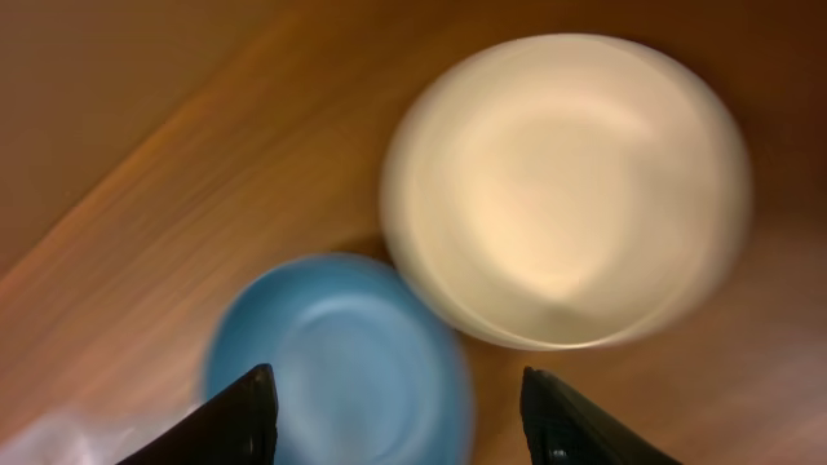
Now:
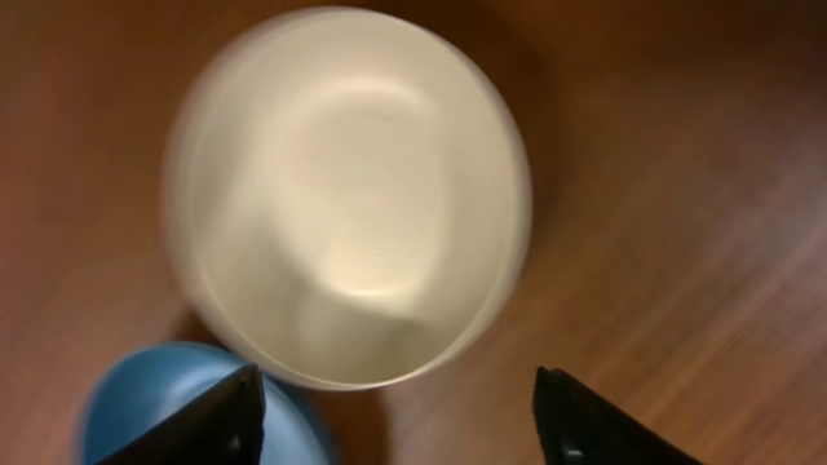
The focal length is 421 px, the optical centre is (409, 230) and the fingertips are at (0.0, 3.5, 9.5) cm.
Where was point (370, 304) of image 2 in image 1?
[526, 283]
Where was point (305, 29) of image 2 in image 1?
[538, 50]
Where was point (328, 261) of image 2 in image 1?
[496, 238]
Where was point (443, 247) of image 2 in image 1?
[614, 256]
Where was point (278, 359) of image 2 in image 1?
[452, 294]
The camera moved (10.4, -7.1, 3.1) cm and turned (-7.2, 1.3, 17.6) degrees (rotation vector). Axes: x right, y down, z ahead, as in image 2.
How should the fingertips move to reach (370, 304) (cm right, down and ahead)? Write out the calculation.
Same point in image 1: (526, 283)
Lens distortion: small
Without the rotation = (526, 283) rotated by (7.2, -1.3, -17.6) degrees = (518, 194)
Shift in x = 518 - 370 = 148 px
Pixels from centre = 518 - 409 = 109 px
Depth = (focal length × move right - pixels from centre × move ahead) / shift = (421 × 10.4 - 109 × 3.1) / 148 = (4378.4 - 337.9) / 148 = 4040.5 / 148 = 27.3 cm
Right of the camera = (x - centre x) × depth / focal length = (370 - 409) × 27.3 / 421 = -2.5 cm
Down from the camera = (y - centre y) × depth / focal length = (304 - 230) × 27.3 / 421 = 4.8 cm
From the fingertips = (right, down, depth) - fingertips = (-2.5, 4.8, 27.3) - (0.0, 3.5, 9.5) = (-2.5, 1.3, 17.8) cm
Between the fingers? no
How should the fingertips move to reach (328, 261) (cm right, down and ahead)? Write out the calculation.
Same point in image 1: (496, 238)
Lens distortion: small
Without the rotation = (496, 238) rotated by (7.2, -1.3, -17.6) degrees = (477, 160)
Shift in x = 477 - 328 = 149 px
Pixels from centre = 477 - 409 = 68 px
Depth = (focal length × move right - pixels from centre × move ahead) / shift = (421 × 10.4 - 68 × 3.1) / 149 = (4378.4 - 210.8) / 149 = 4167.6 / 149 = 28.0 cm
Right of the camera = (x - centre x) × depth / focal length = (328 - 409) × 28.0 / 421 = -5.4 cm
Down from the camera = (y - centre y) × depth / focal length = (261 - 230) × 28.0 / 421 = 2.1 cm
From the fingertips = (right, down, depth) - fingertips = (-5.4, 2.1, 28.0) - (0.0, 3.5, 9.5) = (-5.4, -1.4, 18.5) cm
Between the fingers? no
